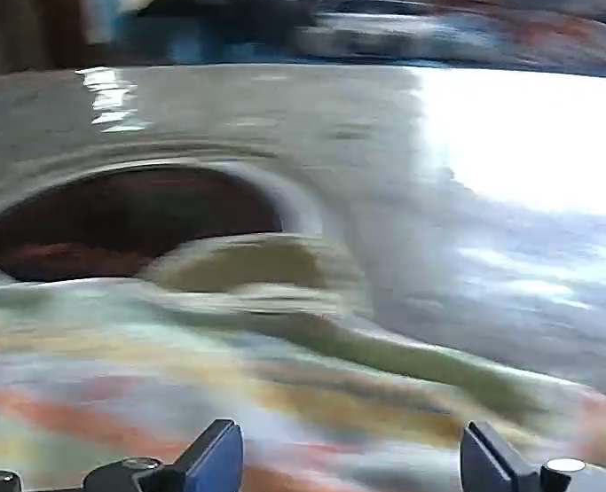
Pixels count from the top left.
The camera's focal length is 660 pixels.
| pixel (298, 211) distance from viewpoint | 372 mm |
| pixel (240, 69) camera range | 620 mm |
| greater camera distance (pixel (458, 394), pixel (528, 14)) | pixel (528, 14) |
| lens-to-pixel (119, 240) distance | 370 mm |
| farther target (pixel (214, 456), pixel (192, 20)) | pixel (192, 20) |
